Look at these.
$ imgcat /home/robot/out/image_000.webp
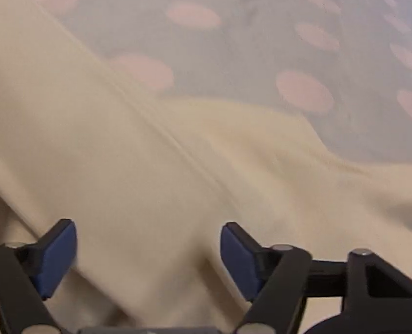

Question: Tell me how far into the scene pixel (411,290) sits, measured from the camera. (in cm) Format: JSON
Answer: {"answer_cm": 7.3}

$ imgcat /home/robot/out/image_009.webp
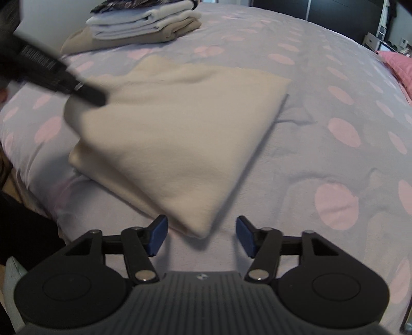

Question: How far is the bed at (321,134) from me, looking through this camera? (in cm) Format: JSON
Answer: {"answer_cm": 25.3}

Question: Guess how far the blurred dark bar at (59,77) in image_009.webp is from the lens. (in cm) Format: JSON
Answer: {"answer_cm": 11.5}

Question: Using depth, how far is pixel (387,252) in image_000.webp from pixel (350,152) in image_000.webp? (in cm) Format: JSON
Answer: {"answer_cm": 11.4}

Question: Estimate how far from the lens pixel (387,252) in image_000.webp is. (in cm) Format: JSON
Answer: {"answer_cm": 28.7}

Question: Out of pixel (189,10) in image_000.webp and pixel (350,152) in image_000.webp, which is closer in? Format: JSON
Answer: {"answer": "pixel (350,152) in image_000.webp"}

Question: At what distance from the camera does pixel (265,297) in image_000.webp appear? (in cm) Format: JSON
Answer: {"answer_cm": 7.5}

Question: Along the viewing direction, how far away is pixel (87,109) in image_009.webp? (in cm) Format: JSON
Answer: {"answer_cm": 16.3}

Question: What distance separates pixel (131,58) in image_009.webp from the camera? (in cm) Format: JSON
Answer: {"answer_cm": 40.3}

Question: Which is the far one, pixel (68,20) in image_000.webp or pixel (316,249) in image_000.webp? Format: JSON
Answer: {"answer": "pixel (68,20) in image_000.webp"}

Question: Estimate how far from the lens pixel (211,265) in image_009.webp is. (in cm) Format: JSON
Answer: {"answer_cm": 16.4}

